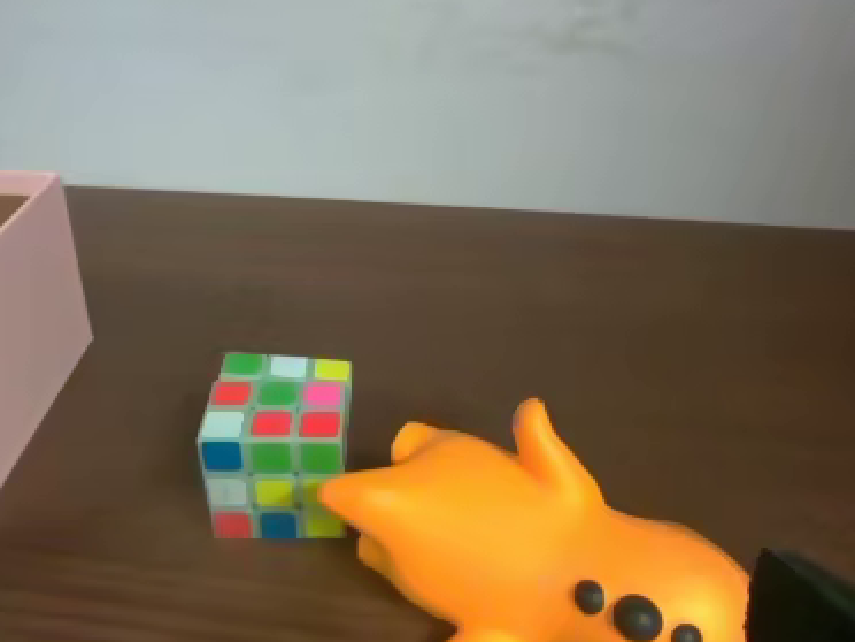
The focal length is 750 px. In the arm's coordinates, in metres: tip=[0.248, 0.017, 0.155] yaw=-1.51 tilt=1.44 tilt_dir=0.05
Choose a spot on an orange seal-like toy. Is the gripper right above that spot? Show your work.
Orange seal-like toy: pixel (566, 581)
Going straight down, the gripper lands: below the picture
Offset right in the picture: about 0.074 m
Offset up in the picture: about 0.099 m
Picture right, in the arm's axes = (cos(yaw), sin(yaw)) = (cos(-1.51), sin(-1.51)) = (0.061, -0.998)
Picture up, in the arm's axes = (-sin(yaw), cos(yaw)) = (0.998, 0.061)
Move = offset right * picture right + offset up * picture up = 0.074 * (0.061, -0.998) + 0.099 * (0.998, 0.061) = (0.103, -0.068) m
Goal = tip + move = (0.248, 0.017) + (0.103, -0.068) = (0.351, -0.051) m
Distance to move = sqrt(0.103^2 + (-0.068)^2) = 0.123 m
Lined up (within 0.02 m)? 0.123 >= 0.02, so no
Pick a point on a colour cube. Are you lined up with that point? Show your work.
Colour cube: pixel (274, 422)
Going straight down, the gripper lands: below the picture
Offset right in the picture: about -0.026 m
Offset up in the picture: about 0.168 m
Picture right, in the arm's axes = (cos(yaw), sin(yaw)) = (cos(-1.51), sin(-1.51)) = (0.061, -0.998)
Picture up, in the arm's axes = (-sin(yaw), cos(yaw)) = (0.998, 0.061)
Move = offset right * picture right + offset up * picture up = -0.026 * (0.061, -0.998) + 0.168 * (0.998, 0.061) = (0.166, 0.036) m
Goal = tip + move = (0.248, 0.017) + (0.166, 0.036) = (0.414, 0.053) m
Distance to move = sqrt(0.166^2 + 0.036^2) = 0.170 m
Lined up (within 0.02 m)? 0.170 >= 0.02, so no
